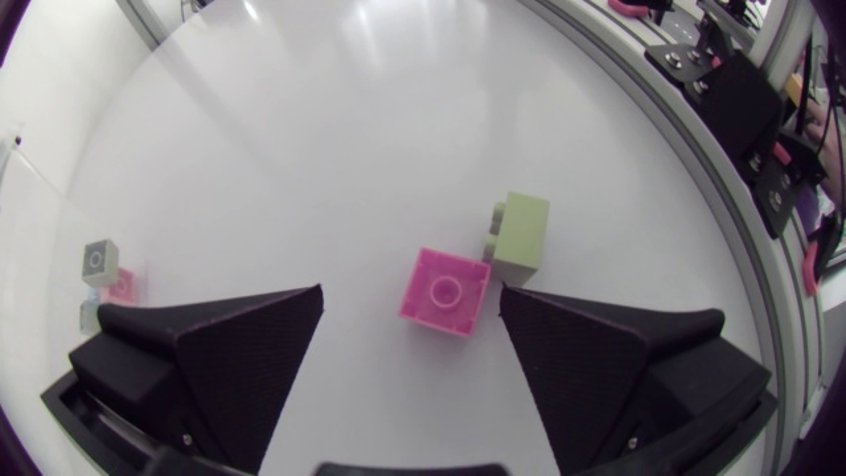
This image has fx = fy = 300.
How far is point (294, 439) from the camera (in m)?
0.12
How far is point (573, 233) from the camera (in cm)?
14.1
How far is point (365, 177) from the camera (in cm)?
17.5
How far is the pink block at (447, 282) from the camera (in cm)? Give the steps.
True span ≈ 3.1 cm
Opposite edges: (434, 327), (455, 256)
Span in the image = √((455 - 434)² + (327 - 256)²) = 74 px
Depth = focal length · true span / span in the image = 300 · 3.1 / 74 = 12.6 cm
